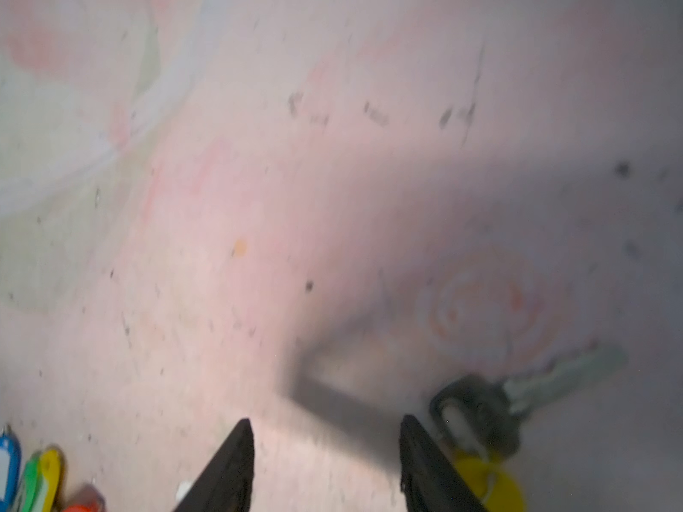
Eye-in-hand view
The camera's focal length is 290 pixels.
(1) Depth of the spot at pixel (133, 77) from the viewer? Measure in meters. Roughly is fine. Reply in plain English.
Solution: Looks like 0.13 metres.
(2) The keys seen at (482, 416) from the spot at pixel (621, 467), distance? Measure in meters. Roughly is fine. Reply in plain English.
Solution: Just about 0.04 metres.
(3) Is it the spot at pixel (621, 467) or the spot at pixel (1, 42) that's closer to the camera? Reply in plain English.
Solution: The spot at pixel (621, 467) is the nearer one.
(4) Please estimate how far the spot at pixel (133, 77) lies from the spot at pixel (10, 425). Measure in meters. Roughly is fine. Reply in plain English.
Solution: About 0.20 metres.
